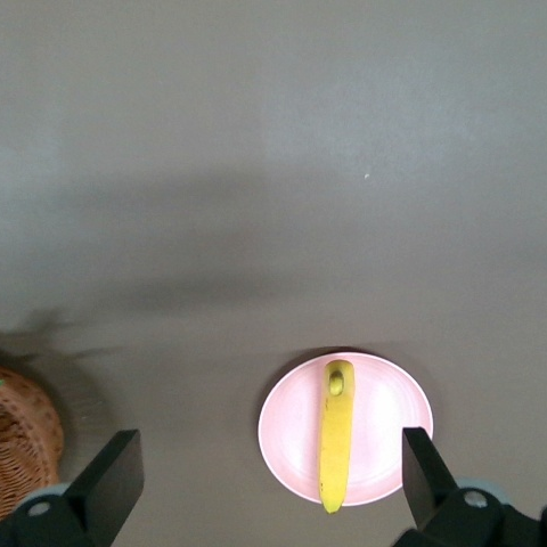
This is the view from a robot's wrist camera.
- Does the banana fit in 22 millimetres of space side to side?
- No
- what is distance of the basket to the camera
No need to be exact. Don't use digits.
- Four hundred thirty-seven millimetres
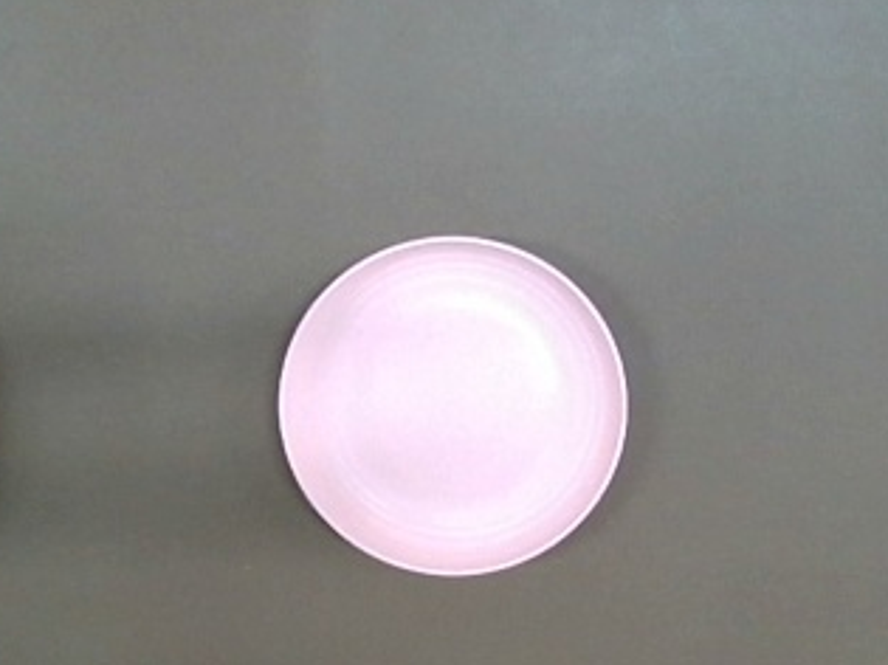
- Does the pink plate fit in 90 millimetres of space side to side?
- No
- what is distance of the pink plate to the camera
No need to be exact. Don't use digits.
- Six hundred thirty-one millimetres
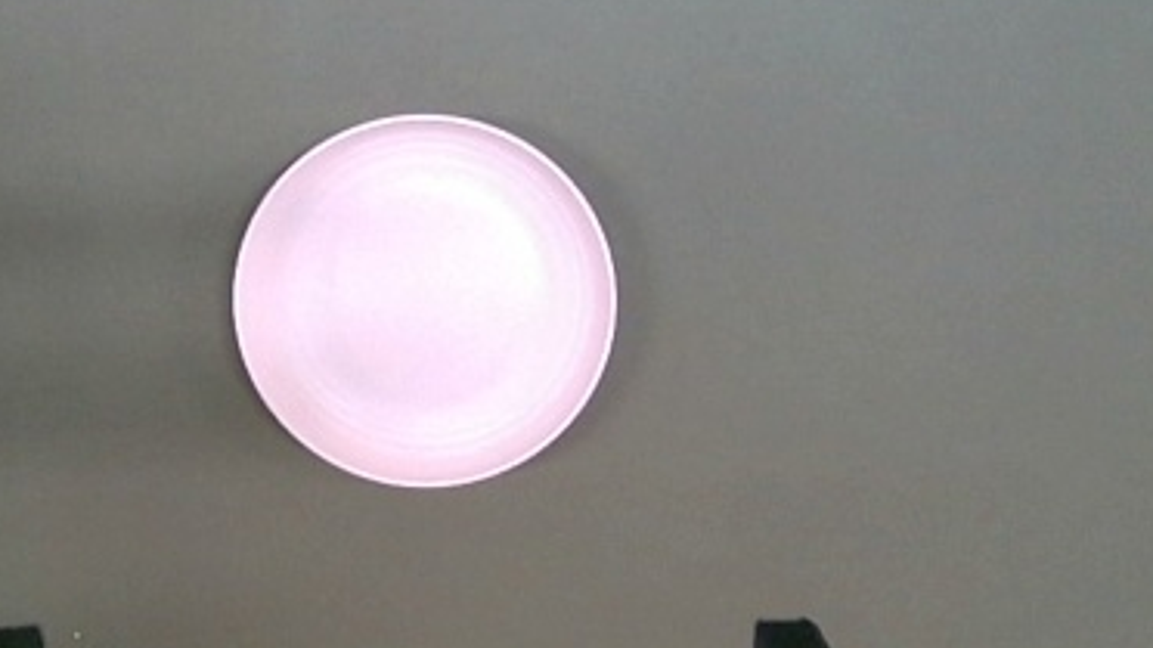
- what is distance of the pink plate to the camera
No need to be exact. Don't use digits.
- Six hundred thirty-two millimetres
